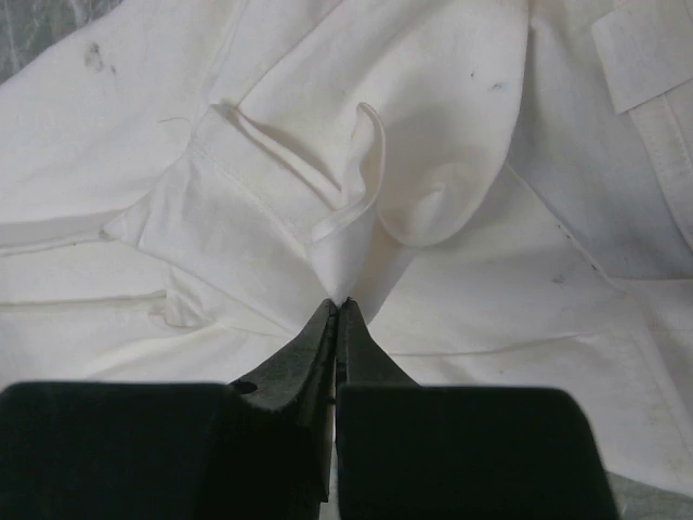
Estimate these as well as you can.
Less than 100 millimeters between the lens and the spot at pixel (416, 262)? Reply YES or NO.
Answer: NO
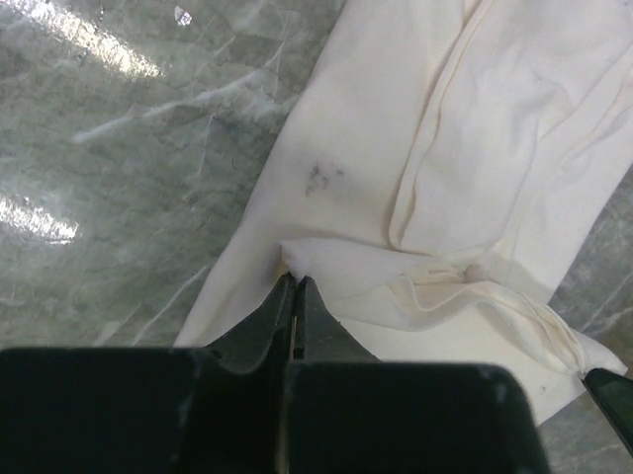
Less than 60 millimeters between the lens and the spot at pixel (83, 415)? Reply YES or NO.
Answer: YES
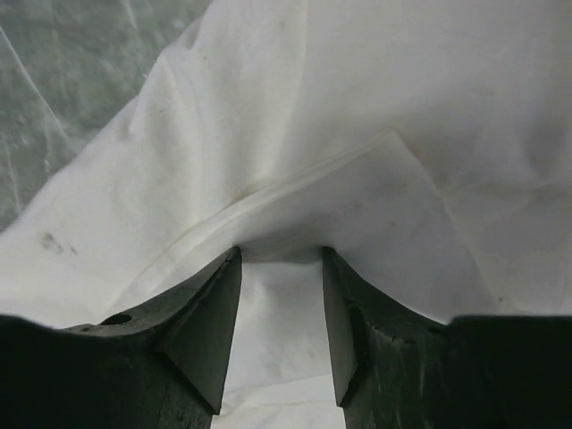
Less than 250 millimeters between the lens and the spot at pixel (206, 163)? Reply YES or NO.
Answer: YES
